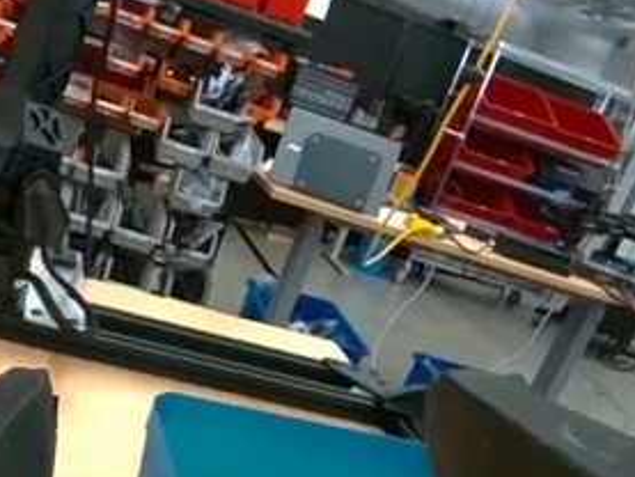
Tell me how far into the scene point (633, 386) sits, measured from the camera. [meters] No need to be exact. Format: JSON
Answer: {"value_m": 4.4}
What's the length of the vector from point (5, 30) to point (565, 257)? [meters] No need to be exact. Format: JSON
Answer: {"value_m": 2.1}
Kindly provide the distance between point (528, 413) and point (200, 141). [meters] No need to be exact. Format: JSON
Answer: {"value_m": 2.1}
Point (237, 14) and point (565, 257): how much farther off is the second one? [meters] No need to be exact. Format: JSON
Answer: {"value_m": 0.9}
